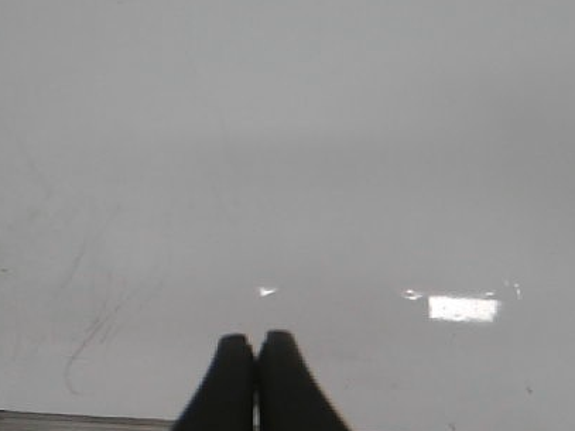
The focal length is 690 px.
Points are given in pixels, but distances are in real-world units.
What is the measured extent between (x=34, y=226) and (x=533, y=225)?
0.24 metres

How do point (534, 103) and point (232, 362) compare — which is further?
point (534, 103)

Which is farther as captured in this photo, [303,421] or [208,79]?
[208,79]

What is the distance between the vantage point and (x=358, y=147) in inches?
12.92

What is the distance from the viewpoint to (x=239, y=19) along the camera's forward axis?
334mm

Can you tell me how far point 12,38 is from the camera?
34.4 centimetres

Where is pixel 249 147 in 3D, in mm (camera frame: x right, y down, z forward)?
(-18, -33, 333)

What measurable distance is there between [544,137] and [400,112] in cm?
6.5

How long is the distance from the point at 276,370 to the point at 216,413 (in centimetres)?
1.7

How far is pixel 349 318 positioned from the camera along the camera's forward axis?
0.33 m

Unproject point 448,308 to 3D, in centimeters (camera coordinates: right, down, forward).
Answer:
(7.4, 4.3, 32.3)

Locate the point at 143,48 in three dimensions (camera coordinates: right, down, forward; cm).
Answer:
(-7.1, -8.3, 33.8)

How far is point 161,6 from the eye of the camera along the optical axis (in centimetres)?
33.7

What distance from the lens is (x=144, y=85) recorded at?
1.109ft

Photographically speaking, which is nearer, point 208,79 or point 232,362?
point 232,362

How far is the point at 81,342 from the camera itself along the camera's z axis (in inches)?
13.34

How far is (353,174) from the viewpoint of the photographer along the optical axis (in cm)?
32.8

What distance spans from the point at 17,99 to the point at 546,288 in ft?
0.88

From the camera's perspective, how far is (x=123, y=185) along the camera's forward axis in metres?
0.34

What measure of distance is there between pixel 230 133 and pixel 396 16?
9.6 cm
